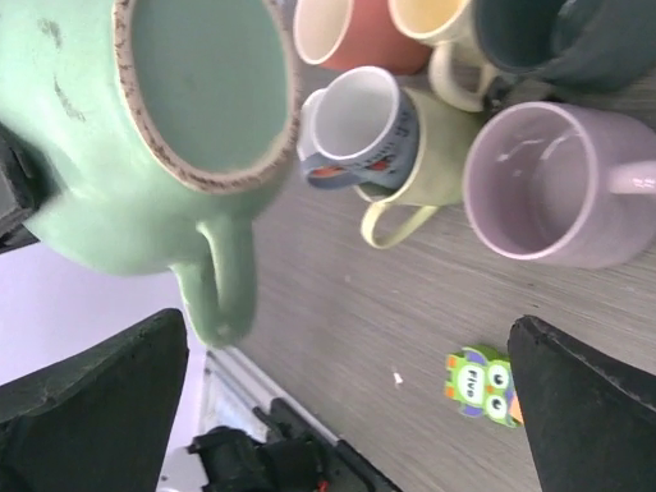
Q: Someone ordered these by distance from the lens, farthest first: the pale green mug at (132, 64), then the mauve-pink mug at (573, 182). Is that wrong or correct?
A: wrong
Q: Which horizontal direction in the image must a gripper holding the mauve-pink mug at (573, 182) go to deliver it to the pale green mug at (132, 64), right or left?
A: left
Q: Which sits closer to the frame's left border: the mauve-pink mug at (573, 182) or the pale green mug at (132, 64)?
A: the pale green mug
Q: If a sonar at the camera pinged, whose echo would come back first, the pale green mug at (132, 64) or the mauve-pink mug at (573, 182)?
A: the pale green mug
